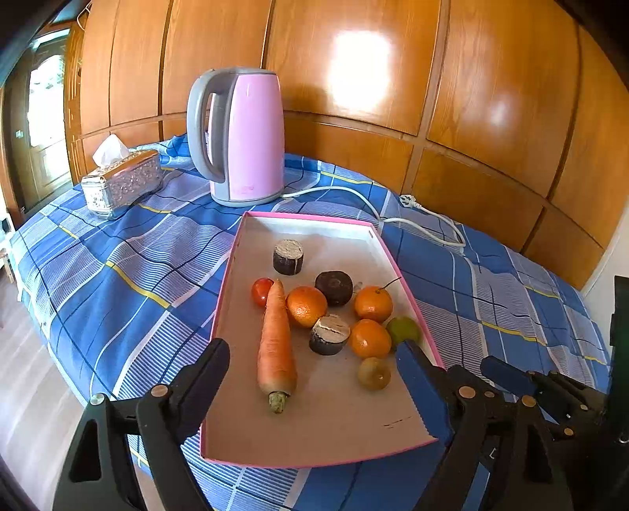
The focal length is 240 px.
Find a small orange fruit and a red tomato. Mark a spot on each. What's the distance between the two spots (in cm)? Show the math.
Small orange fruit: at (306, 304), depth ≈ 20.6 cm
Red tomato: at (260, 288), depth ≈ 22.4 cm
Offset in the image plane ≈ 4.6 cm
Depth offset = 22.4 − 20.6 = 1.8 cm
Distance = √(offset in the image plane² + depth offset²) = √(4.6² + 1.8²) = 4.9 cm
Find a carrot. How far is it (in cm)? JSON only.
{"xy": [276, 363], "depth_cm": 16.3}
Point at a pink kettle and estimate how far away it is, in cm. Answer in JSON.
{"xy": [241, 158], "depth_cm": 34.1}
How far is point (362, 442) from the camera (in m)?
0.148
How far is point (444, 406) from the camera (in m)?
0.063
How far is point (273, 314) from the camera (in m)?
0.196
